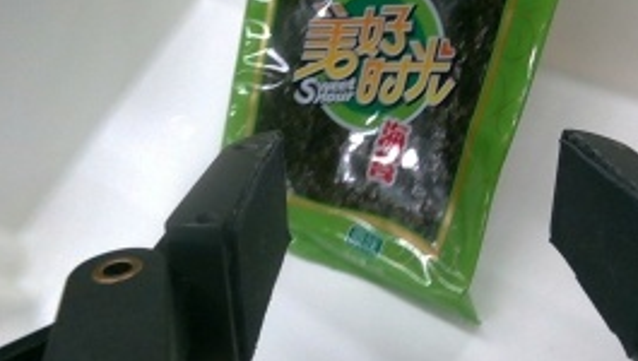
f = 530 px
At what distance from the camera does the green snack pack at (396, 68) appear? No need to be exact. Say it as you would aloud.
sixteen centimetres
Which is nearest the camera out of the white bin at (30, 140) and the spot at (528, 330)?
the spot at (528, 330)
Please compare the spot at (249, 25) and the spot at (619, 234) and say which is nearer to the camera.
the spot at (619, 234)
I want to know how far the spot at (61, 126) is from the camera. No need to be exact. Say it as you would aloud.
twenty-four centimetres
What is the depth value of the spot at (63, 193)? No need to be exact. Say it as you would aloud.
twenty-five centimetres
